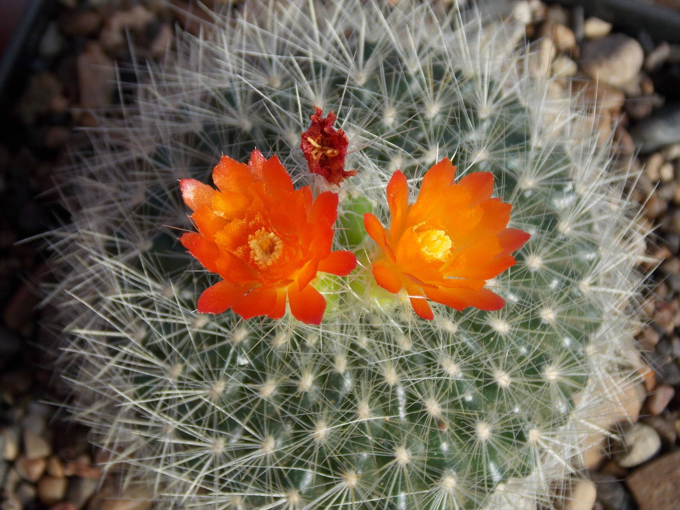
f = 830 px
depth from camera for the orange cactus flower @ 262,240 Approx. 10.3cm
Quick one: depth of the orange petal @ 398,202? Approx. 10.4cm
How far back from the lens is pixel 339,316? Approx. 11.7cm
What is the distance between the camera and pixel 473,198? Approx. 10.6cm
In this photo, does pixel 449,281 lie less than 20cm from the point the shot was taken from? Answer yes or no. Yes
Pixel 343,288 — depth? Approx. 11.6cm
